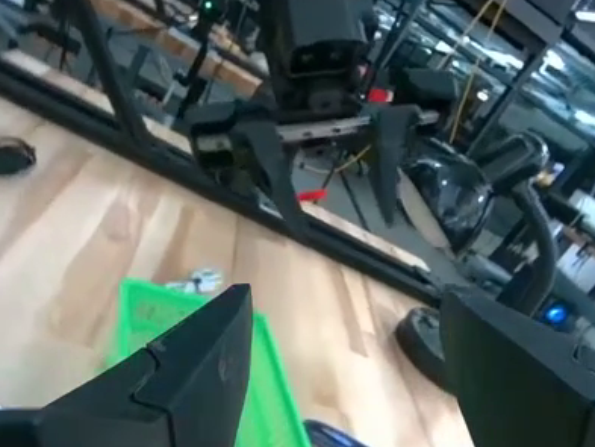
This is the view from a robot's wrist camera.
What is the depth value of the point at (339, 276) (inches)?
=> 26.1
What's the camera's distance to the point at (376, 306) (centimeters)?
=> 64.6
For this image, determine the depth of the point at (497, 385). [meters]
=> 0.081
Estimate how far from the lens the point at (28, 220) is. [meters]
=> 0.419
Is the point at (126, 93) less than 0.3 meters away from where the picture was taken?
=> no
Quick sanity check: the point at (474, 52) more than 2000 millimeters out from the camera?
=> yes
